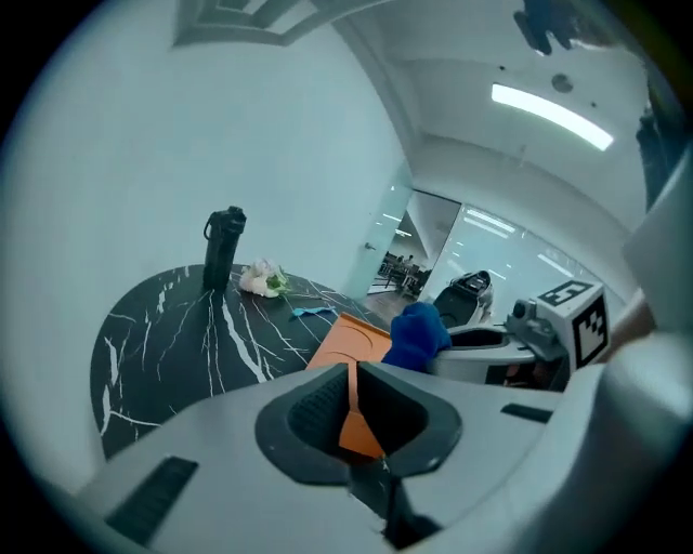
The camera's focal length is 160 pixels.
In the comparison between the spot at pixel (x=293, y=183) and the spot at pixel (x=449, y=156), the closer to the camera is the spot at pixel (x=293, y=183).
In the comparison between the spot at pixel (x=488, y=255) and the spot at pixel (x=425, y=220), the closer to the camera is the spot at pixel (x=488, y=255).
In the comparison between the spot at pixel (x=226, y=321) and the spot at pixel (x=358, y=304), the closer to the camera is the spot at pixel (x=226, y=321).
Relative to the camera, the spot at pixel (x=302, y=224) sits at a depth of 1.28 m.
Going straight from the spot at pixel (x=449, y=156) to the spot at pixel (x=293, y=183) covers 2.92 m.
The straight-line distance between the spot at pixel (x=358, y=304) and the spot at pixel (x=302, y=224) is 0.89 m.
